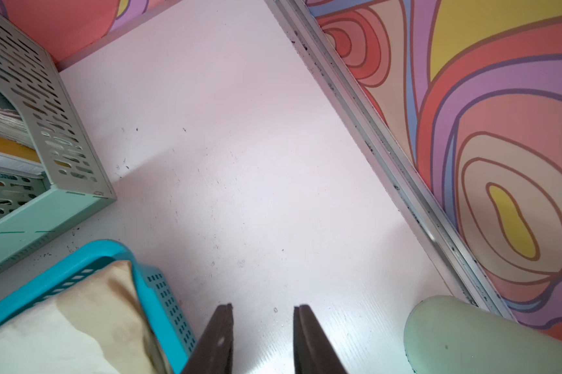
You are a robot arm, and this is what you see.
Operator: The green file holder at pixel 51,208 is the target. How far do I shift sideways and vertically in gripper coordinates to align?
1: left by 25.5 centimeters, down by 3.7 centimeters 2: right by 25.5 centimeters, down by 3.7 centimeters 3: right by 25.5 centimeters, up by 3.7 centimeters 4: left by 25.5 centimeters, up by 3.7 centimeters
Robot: 1
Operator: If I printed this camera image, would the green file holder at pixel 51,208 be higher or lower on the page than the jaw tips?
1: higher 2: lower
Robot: 1
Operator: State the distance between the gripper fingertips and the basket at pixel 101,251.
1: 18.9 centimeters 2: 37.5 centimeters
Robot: 1
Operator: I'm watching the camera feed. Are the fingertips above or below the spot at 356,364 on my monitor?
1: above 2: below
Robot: 1
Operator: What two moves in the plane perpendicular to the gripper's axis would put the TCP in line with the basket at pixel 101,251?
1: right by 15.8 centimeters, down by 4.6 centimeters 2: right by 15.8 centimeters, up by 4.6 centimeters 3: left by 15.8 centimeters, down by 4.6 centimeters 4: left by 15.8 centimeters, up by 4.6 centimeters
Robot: 3
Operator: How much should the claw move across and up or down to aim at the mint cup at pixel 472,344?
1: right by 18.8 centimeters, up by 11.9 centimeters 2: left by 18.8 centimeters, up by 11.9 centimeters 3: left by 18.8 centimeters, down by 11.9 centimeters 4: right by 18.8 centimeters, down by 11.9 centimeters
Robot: 4
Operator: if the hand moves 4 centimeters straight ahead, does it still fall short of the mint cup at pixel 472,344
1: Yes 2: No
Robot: 1
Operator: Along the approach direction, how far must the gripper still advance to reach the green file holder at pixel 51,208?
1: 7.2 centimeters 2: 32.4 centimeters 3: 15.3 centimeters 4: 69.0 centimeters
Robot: 3
